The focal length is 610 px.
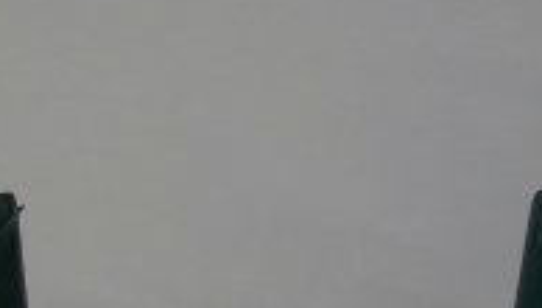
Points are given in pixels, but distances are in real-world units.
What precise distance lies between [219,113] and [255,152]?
0.093 feet

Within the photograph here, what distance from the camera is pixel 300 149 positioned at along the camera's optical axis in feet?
0.706

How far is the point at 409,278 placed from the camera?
0.172m

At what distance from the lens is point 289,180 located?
204 millimetres

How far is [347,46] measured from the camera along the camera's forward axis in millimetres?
262

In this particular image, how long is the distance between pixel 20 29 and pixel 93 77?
0.222ft

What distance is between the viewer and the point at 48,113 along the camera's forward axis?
0.244 meters

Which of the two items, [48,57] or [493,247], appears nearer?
[493,247]

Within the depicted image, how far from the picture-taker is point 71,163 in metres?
0.219

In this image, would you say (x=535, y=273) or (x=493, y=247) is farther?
(x=493, y=247)

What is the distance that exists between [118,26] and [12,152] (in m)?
0.093

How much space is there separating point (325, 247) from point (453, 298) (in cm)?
3.8

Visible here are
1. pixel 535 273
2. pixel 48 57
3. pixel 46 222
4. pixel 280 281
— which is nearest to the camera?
pixel 535 273

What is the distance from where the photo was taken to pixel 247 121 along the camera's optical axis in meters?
0.230

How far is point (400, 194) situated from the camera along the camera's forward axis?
0.643 ft

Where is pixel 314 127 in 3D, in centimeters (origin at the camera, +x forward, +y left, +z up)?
(22.4, -1.5, 0.9)

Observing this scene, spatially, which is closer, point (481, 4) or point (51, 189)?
point (51, 189)

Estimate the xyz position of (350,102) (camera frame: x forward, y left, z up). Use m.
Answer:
(0.234, -0.029, 0.019)

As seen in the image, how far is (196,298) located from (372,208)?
62mm

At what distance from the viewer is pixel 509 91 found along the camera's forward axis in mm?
231

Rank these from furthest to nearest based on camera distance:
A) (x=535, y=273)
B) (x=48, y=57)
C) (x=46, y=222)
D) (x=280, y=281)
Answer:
1. (x=48, y=57)
2. (x=46, y=222)
3. (x=280, y=281)
4. (x=535, y=273)

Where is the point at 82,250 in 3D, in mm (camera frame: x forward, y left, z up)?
(187, 60, -31)

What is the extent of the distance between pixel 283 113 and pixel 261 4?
3.38 inches
